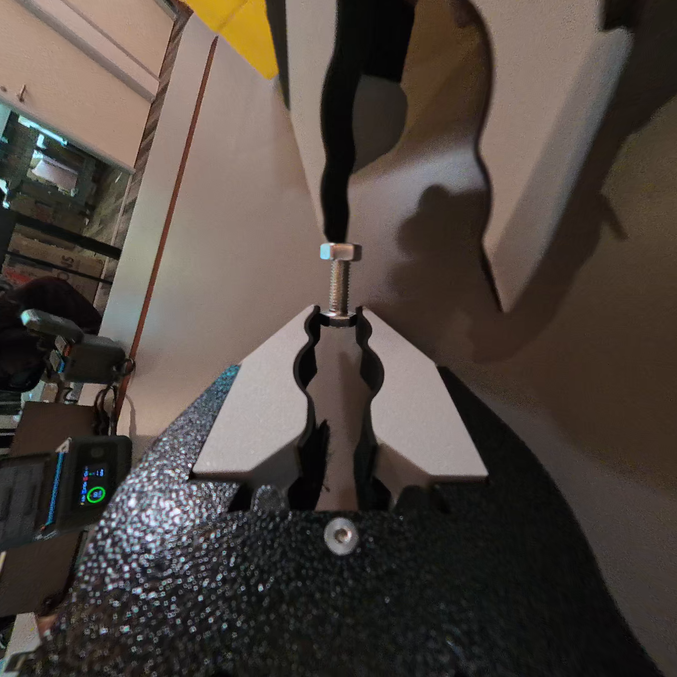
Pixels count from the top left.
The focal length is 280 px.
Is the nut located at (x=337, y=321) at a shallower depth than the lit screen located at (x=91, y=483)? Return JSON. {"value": true}
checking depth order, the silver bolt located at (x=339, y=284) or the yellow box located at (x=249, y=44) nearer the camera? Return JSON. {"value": "silver bolt"}
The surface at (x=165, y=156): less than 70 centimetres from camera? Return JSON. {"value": true}
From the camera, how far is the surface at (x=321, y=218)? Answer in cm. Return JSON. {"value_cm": 12.7}
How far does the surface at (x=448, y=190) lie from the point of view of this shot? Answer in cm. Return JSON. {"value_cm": 14.0}
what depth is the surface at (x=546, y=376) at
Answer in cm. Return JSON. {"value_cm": 10.2}
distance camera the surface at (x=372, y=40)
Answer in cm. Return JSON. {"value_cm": 10.2}
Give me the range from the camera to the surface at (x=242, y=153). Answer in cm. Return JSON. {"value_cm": 28.1}
